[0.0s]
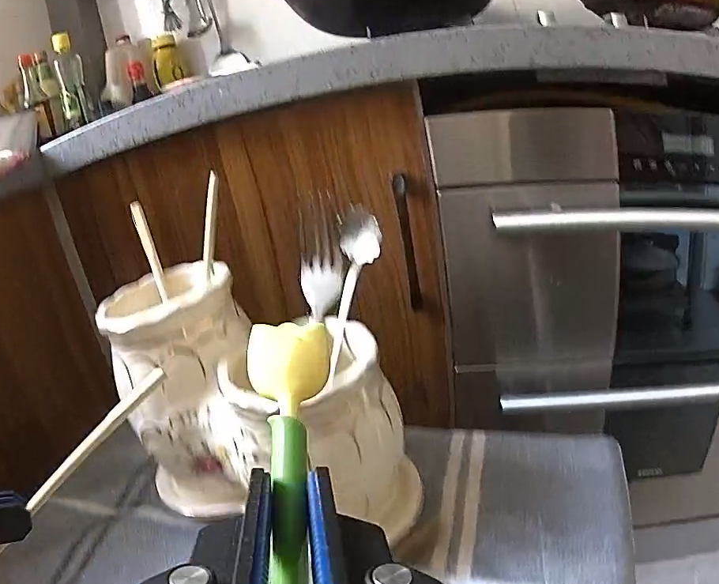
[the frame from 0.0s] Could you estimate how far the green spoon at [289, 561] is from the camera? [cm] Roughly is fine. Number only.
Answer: 10
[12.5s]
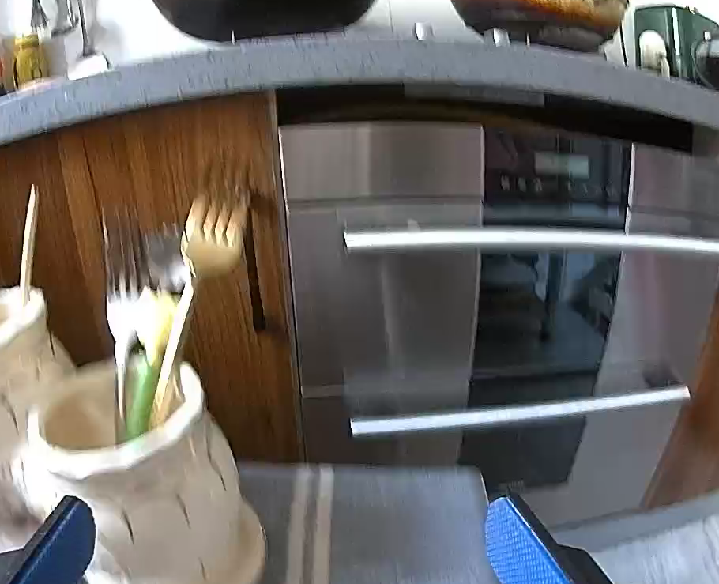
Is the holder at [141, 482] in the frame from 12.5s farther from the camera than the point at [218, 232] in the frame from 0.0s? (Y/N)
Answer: N
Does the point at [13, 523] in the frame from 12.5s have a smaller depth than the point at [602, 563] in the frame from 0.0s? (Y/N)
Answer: Y
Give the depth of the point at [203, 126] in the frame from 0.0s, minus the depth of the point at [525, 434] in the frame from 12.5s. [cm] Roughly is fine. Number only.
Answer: -11
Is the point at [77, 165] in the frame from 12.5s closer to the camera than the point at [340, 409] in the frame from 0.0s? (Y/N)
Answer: N
